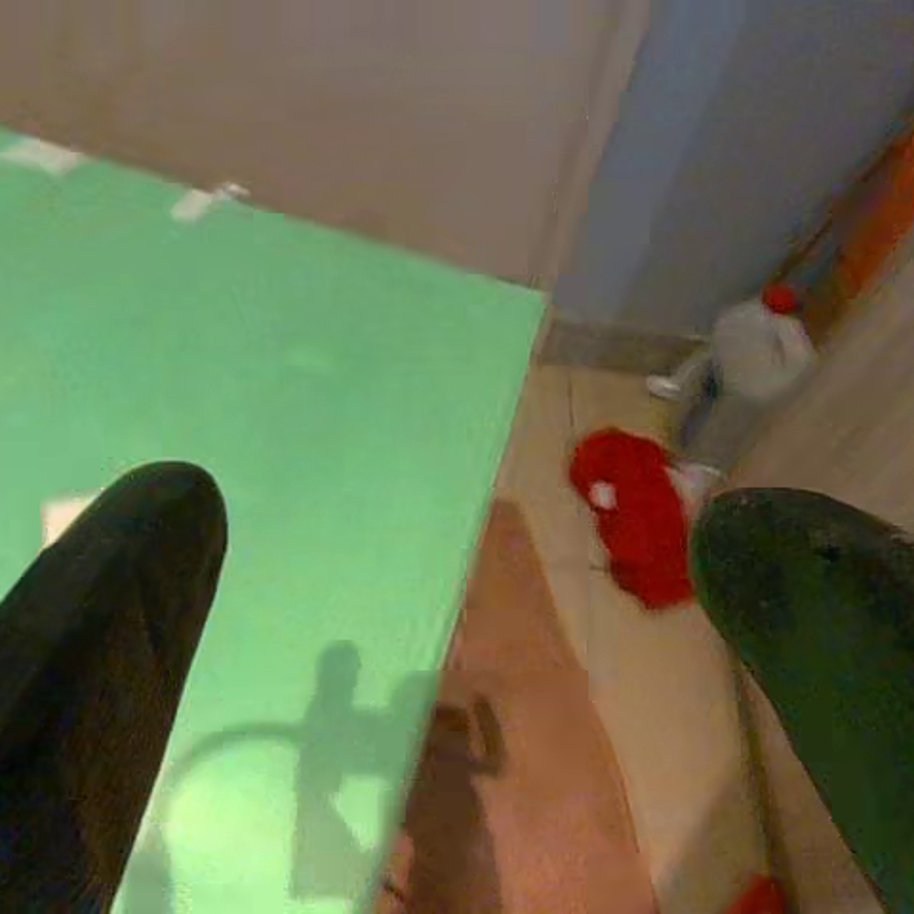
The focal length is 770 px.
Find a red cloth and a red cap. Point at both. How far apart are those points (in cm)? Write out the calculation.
Red cloth: at (635, 511), depth: about 97.0 cm
Red cap: at (779, 298), depth: about 91.9 cm
Gap across the image: about 30.3 cm
Depth gap = 97.0 - 91.9 = 5.1 cm
Total distance = sqrt(gap across the image^2 + depth gap^2) = sqrt(30.3^2 + 5.1^2) = 30.7 cm
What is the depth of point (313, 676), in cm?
30.8
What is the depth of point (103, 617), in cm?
6.7
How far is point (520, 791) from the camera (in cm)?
81.3
